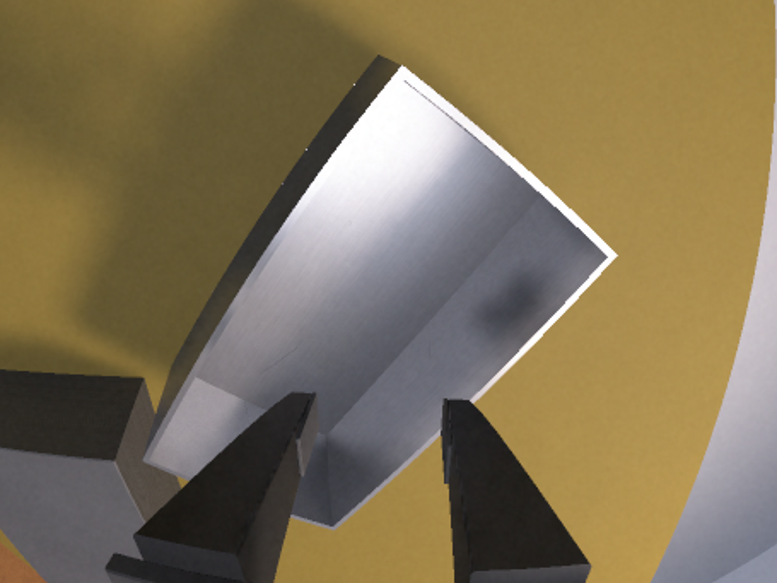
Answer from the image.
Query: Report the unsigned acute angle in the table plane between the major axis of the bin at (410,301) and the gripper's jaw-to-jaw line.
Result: 53°
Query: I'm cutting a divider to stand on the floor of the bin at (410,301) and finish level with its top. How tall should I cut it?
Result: 6.9 cm
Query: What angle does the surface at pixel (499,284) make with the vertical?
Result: 0°
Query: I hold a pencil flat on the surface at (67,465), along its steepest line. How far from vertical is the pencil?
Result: 88°
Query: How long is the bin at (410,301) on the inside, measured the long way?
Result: 19.4 cm
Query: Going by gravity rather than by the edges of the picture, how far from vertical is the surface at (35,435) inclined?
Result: 0°
